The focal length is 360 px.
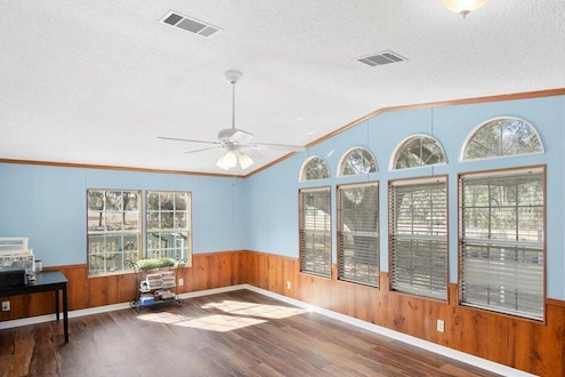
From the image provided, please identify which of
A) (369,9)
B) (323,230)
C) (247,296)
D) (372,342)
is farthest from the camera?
(247,296)

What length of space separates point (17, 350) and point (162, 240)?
8.89 feet

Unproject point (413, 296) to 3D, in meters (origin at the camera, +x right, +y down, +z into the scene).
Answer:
(1.61, 1.32, 4.18)

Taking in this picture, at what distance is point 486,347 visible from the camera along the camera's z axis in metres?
3.45

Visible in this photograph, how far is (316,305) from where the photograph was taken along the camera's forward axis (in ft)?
18.5

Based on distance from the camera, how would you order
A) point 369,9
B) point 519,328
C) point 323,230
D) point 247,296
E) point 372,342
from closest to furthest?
point 369,9
point 519,328
point 372,342
point 323,230
point 247,296

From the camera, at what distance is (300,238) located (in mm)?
6070

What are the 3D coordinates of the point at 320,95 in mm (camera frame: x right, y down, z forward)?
(424, -1015, 3967)

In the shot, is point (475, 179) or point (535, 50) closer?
point (535, 50)

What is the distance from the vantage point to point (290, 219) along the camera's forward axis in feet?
20.7

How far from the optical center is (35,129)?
4.50 meters

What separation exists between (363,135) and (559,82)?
2.43m

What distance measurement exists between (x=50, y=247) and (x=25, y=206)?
69 cm

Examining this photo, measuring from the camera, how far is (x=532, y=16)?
6.59ft

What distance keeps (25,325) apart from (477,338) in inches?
236

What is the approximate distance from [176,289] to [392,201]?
438 cm

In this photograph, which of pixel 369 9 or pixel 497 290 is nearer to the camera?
pixel 369 9

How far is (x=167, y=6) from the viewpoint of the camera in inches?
88.9

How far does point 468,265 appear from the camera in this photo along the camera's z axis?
3705 mm

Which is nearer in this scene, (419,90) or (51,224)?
(419,90)

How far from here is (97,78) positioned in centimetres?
336

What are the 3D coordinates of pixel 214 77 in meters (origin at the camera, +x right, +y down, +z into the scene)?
(-0.62, -1.02, 3.44)

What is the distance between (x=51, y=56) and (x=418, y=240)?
13.1 feet
